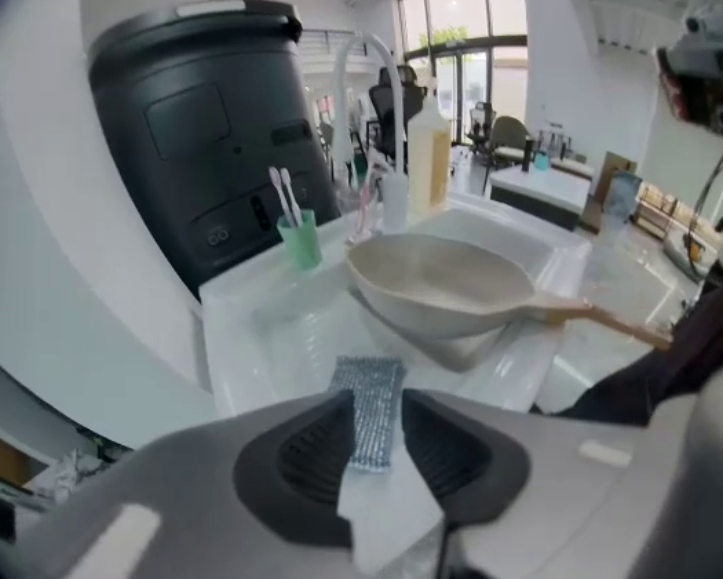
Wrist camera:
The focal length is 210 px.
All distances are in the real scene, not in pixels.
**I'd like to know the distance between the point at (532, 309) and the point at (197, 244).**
62.8 centimetres

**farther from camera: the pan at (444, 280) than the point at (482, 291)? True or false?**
True

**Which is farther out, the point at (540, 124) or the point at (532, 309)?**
The point at (540, 124)

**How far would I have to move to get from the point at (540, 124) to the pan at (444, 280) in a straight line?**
455.9 centimetres

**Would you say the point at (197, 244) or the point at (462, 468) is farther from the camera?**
The point at (197, 244)

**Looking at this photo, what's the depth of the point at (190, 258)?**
40.3 centimetres

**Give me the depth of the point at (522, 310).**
21.5 centimetres

